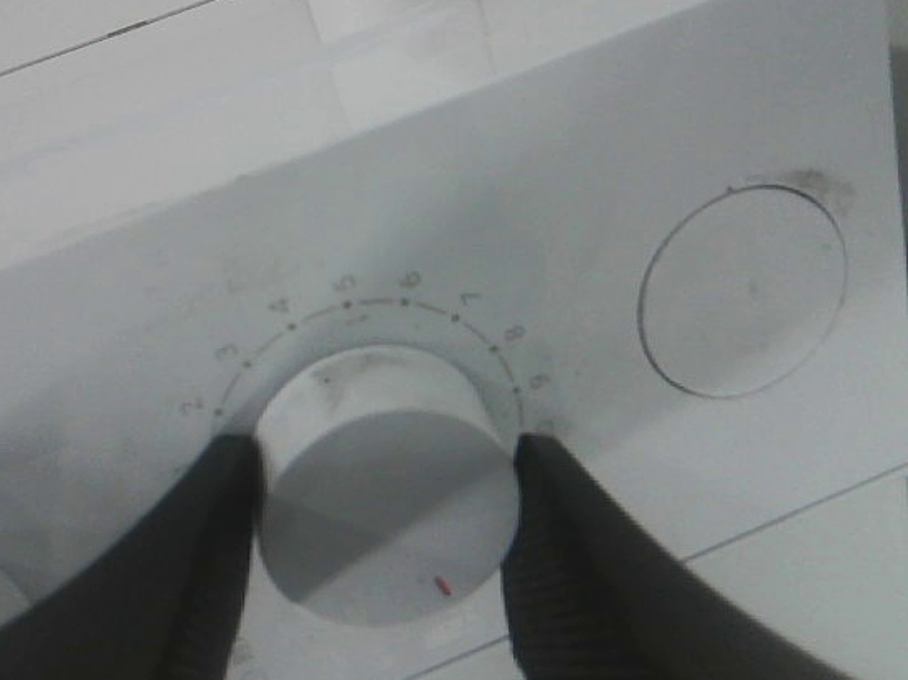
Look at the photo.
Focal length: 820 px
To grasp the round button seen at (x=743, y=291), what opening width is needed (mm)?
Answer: around 34mm
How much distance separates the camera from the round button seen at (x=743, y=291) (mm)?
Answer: around 125mm
